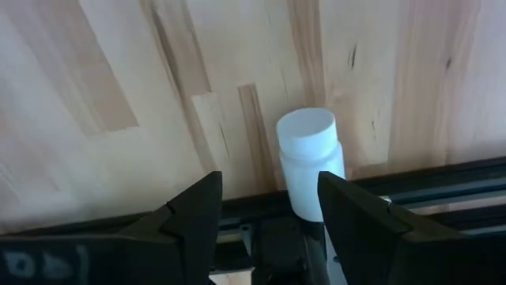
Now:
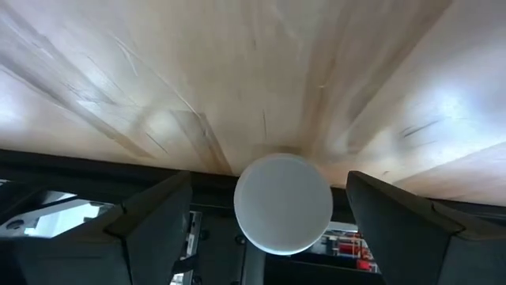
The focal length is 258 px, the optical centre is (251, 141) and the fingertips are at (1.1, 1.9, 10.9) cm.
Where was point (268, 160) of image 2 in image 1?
[287, 116]
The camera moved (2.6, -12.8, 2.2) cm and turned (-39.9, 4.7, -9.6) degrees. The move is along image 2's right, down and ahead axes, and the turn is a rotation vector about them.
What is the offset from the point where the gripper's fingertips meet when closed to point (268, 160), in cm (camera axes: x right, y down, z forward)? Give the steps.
Match in image 1: (287, 116)
Lens distortion: small
Corrected for the turn = (287, 116) rotated by (39.9, -4.7, 9.6) degrees = (299, -109)
Parallax in y = -109 - 160 = -269 px
Pixels from centre = -109 - 141 = -250 px
Depth = (focal length · move down - pixels from centre · move ahead) / parallax = (258 · (-12.8) - (-250) · 2.2) / (-269) = (-3302.4 - (-550)) / (-269) = -2752.4 / (-269) = 10.2 cm
Right of the camera = (x - centre x) · depth / focal length = (268 - 251) · 10.2 / 258 = 0.7 cm
Down from the camera = (y - centre y) · depth / focal length = (160 - 141) · 10.2 / 258 = 0.8 cm
Offset = (right, down, depth) - fingertips = (0.7, 0.8, 10.2) - (1.1, 1.9, 10.9) = (-0.4, -1.1, -0.7) cm
Between the fingers? maybe
